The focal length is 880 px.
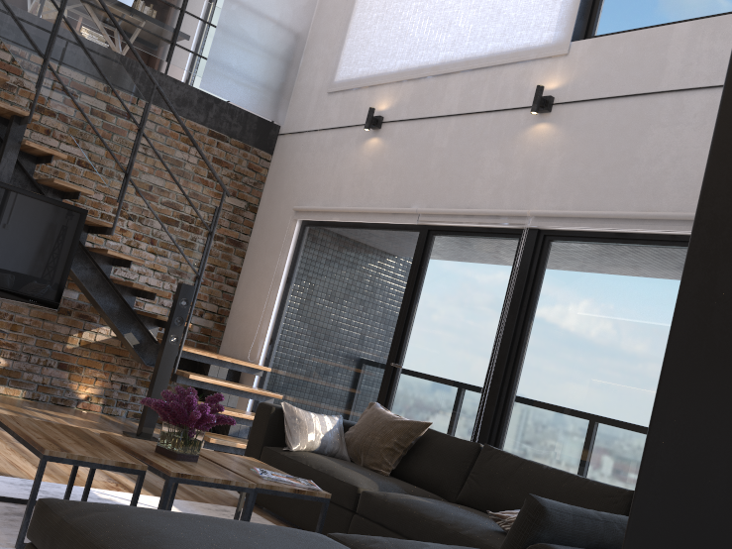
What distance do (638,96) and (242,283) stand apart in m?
4.07

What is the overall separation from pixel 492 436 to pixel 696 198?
183cm

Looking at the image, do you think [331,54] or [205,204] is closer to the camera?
[205,204]

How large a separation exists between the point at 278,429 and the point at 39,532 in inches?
114

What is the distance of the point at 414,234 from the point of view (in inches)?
257

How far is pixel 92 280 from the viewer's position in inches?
266

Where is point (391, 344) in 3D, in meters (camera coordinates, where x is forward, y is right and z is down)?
(6.36, 0.18, 0.50)

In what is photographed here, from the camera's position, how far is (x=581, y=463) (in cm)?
497

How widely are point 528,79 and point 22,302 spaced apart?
3777mm

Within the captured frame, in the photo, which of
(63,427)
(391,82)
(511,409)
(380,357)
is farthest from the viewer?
(391,82)

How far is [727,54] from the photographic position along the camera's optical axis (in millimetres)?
4883

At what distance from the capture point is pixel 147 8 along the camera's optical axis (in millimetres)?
7454

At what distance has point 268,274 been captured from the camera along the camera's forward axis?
25.4ft

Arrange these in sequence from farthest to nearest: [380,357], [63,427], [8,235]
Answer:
[380,357], [8,235], [63,427]

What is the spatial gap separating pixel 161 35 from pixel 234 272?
2200 mm

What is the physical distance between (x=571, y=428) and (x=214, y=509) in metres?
2.06

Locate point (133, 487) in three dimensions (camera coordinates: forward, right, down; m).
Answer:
(4.61, -1.24, 1.13)

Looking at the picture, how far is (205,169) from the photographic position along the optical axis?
7.81 metres

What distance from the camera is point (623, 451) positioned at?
480 centimetres

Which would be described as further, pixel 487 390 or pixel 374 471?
pixel 487 390

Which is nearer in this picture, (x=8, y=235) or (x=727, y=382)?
(x=727, y=382)

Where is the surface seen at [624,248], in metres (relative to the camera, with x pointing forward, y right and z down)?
(5.14, 1.48, -0.15)

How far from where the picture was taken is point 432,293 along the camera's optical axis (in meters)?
6.24
